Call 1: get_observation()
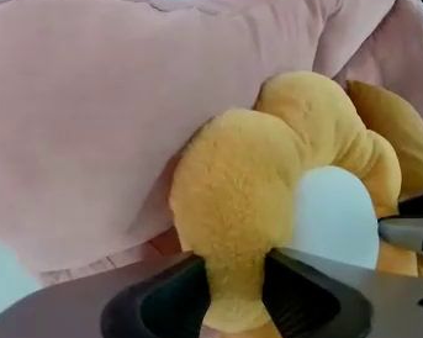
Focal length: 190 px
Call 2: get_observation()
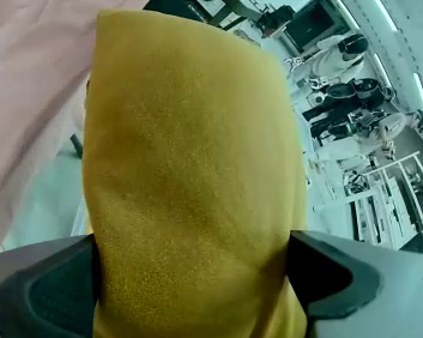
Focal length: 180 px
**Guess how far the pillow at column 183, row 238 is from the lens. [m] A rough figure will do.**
0.09

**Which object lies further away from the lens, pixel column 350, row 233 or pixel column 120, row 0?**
pixel column 350, row 233

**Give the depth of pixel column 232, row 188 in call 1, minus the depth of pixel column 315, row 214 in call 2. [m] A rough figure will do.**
-1.97

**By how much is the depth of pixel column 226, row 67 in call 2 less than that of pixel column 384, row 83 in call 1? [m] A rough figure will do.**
0.17

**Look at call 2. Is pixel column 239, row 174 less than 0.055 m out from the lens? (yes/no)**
no

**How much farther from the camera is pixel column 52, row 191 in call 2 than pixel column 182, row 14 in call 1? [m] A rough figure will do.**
0.43

